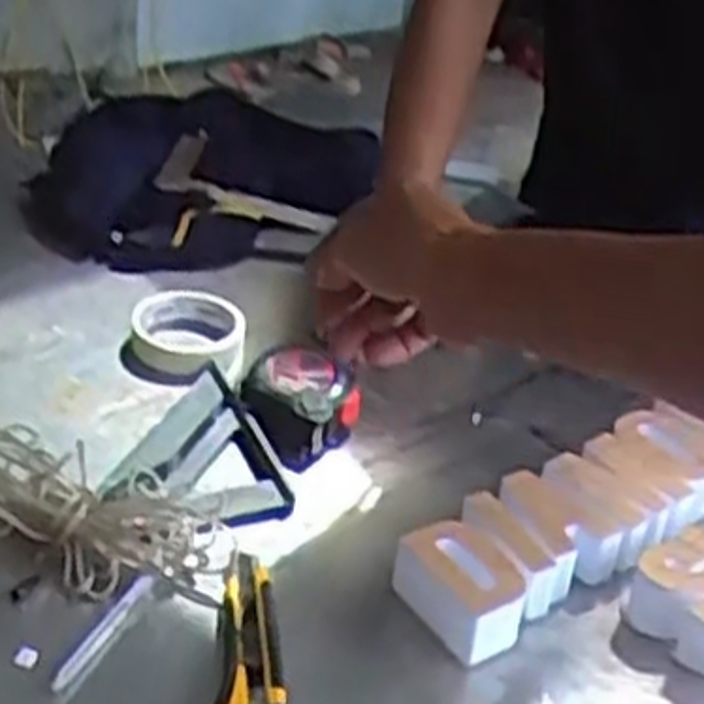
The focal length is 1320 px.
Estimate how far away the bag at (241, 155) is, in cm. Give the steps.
Edge pixels: (27, 192), (378, 159)
True size ≈ 32.3 cm
Size in pixels = √((378 − 27)² + (192 − 159)²) = 353 px
Depth = focal length × true size / size in pixels = 1320 × 32.3 / 353 = 120.8 cm
